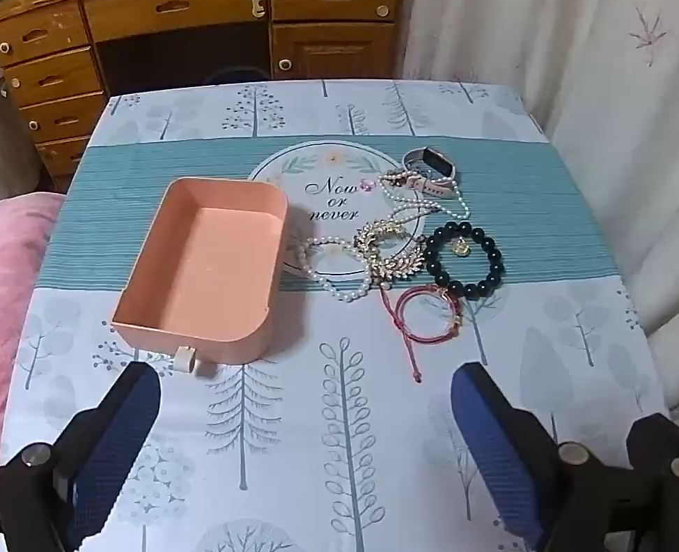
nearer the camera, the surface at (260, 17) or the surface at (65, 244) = The surface at (65, 244).
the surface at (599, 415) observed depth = 36.2 cm.
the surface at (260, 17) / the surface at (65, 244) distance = 86.0 cm.
